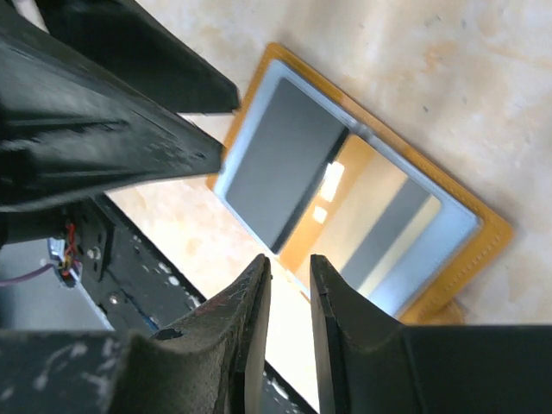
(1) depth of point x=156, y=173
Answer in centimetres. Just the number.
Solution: 14.1
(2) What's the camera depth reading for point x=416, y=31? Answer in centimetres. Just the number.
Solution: 16.0
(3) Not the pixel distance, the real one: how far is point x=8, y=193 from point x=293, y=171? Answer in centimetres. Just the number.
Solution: 12.4
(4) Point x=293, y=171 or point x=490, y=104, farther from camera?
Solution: point x=293, y=171
